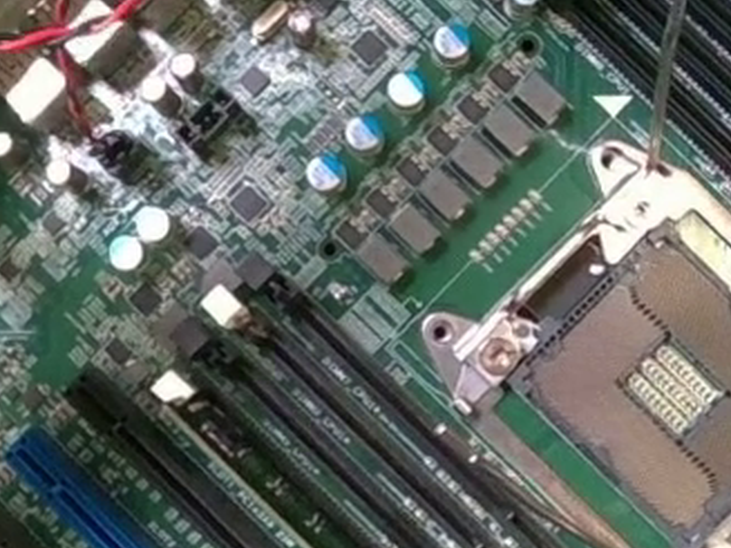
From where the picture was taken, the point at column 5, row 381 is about 211 millimeters away.
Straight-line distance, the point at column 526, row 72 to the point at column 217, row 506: 125 millimeters.
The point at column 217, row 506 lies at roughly 204 millimeters from the camera.
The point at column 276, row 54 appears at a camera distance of 212 millimeters.
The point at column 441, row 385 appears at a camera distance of 207 millimeters.
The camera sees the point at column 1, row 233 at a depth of 212 millimeters.
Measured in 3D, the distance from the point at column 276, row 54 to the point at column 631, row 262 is 97 millimeters.
